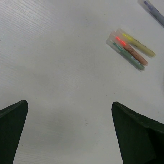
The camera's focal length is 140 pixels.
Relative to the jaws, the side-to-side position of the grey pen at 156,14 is 0.188 meters right.
